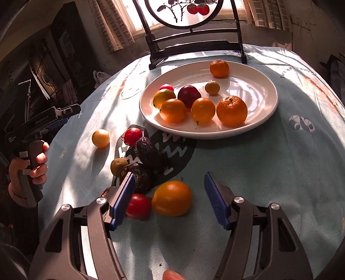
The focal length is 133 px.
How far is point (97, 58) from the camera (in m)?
1.25
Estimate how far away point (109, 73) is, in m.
1.40
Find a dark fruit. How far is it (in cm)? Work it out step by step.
Location: (149, 154)
Edges: (142, 163), (157, 149)
Apparent size = √((157 − 142)² + (163 − 149)²) = 21 px
Physical size ≈ 2.4 cm
Depth = focal length × physical size ÷ apparent size = 133 × 2.4 ÷ 21 = 15.2 cm
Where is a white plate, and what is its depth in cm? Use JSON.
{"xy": [258, 95], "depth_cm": 19.6}
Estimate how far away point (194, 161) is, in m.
0.16
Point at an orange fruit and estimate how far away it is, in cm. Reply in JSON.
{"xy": [171, 198], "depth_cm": 11.2}
